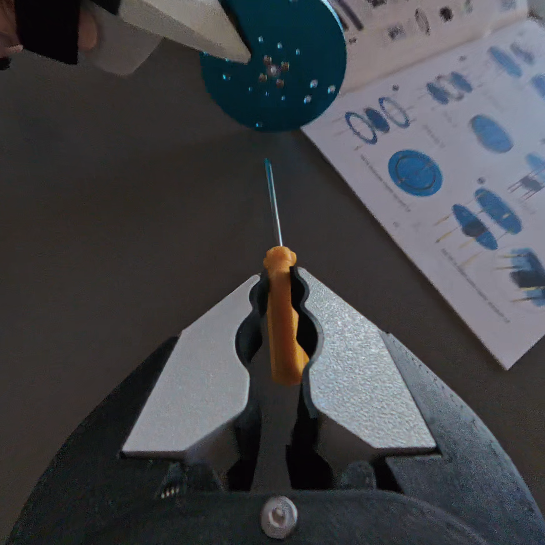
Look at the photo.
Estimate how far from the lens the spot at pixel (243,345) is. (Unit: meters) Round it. 0.10
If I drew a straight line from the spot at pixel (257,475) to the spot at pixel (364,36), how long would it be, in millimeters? 307
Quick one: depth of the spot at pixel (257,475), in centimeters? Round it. 13
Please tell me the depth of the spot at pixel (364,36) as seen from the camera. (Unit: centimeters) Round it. 25
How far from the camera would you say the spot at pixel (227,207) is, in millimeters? 193
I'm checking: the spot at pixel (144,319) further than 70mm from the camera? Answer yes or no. Yes
